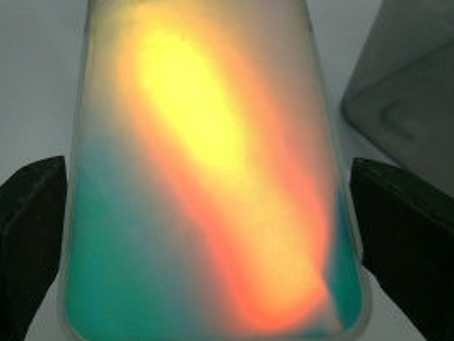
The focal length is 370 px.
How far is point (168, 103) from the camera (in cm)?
9.8
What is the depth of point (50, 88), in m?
0.218
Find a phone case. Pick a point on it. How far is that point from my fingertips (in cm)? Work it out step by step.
Where the fingertips would meet: at (203, 177), depth ≈ 11.2 cm
Phone case: at (211, 269), depth ≈ 8.4 cm
Forward = object depth - fingertip depth = 8.4 - 11.2 = -2.8 cm
Right of the fingertips ≈ 0.0 cm
Down from the fingertips ≈ 1.9 cm
Distance = √(forward² + right² + down²) = √((-2.8)² + 0.0² + 1.9²) = 3.4 cm
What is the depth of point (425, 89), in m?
0.207
